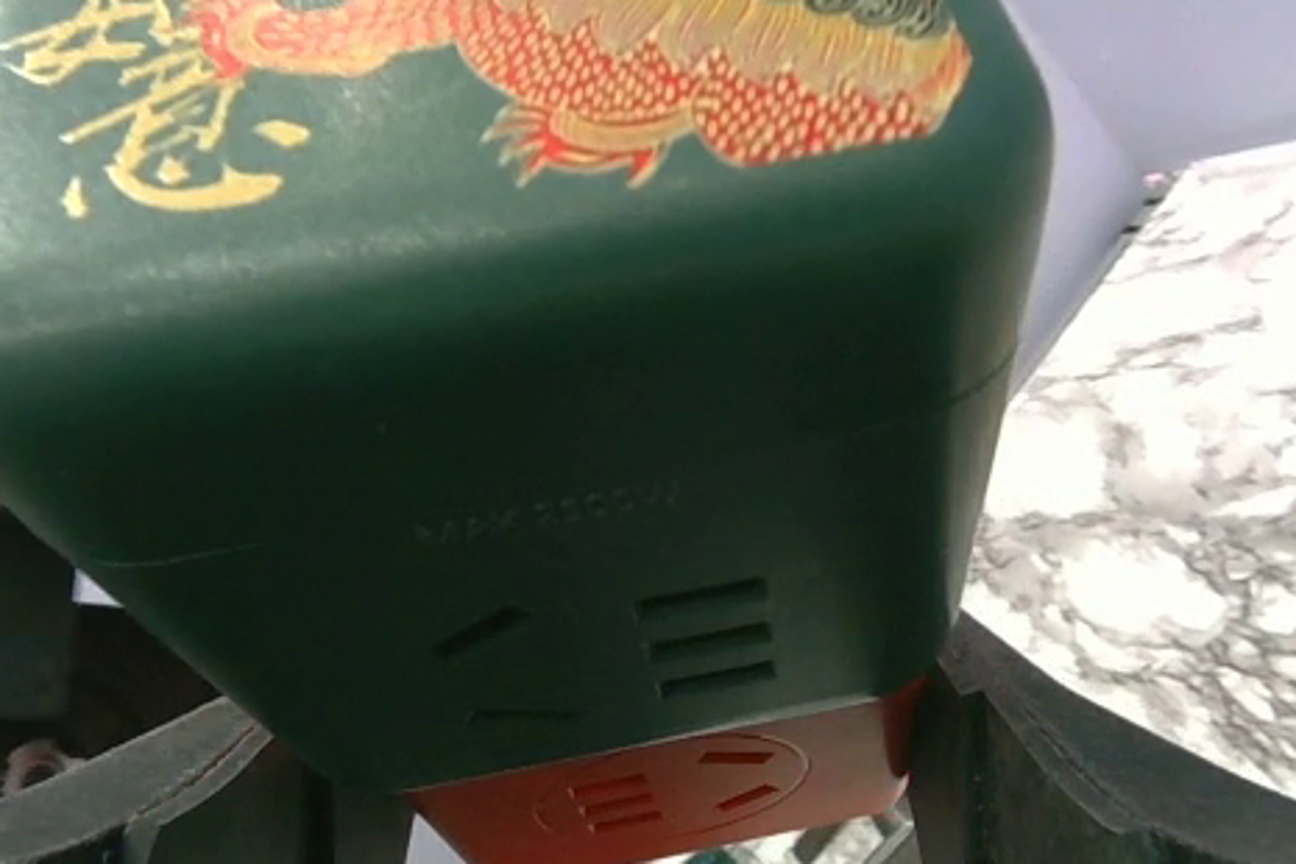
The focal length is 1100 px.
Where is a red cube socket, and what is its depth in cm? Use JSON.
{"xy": [695, 792], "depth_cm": 12.2}
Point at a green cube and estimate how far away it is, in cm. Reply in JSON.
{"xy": [466, 257], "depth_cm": 5.4}
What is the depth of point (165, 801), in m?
0.081
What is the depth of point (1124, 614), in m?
0.554
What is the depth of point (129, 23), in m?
0.065
